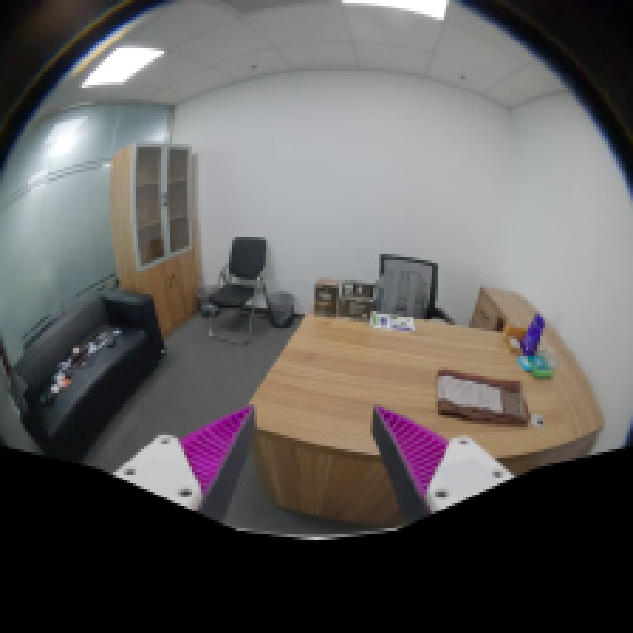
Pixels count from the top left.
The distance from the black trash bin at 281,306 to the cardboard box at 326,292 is 1324 mm.
